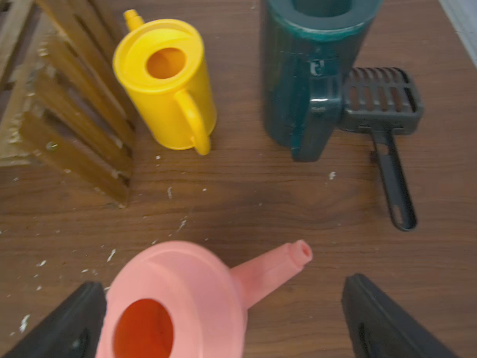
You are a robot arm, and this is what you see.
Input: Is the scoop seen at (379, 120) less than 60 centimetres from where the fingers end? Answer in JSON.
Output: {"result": true}
